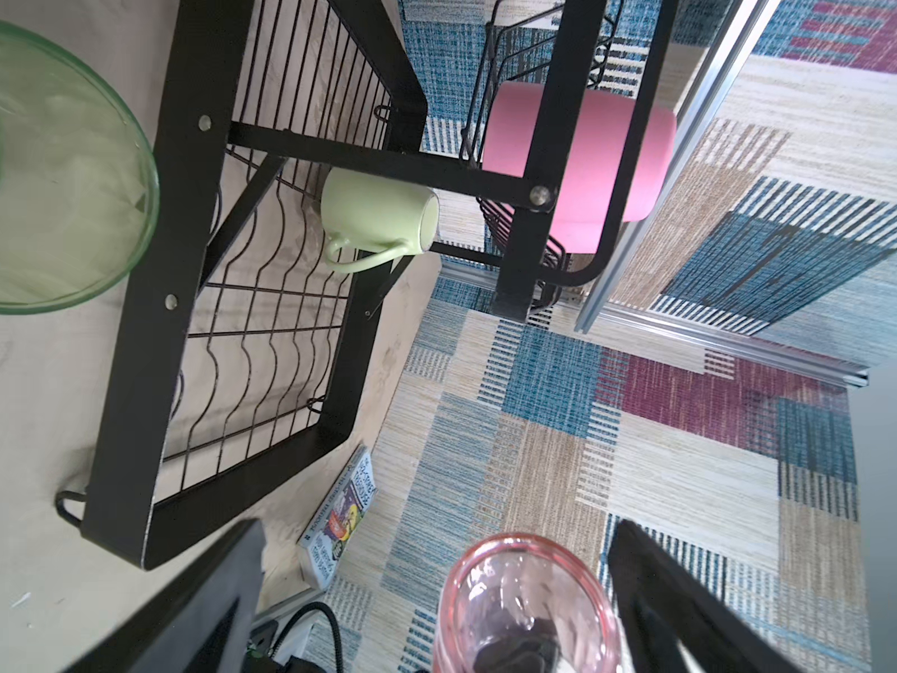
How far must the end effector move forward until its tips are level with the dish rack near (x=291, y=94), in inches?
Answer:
12.3
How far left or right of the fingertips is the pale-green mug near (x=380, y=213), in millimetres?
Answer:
57 to the left
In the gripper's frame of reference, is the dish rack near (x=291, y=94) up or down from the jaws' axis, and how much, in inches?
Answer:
4.3 up
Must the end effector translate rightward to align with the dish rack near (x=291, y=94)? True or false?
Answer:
False
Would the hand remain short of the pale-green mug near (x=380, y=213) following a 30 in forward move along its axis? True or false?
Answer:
False
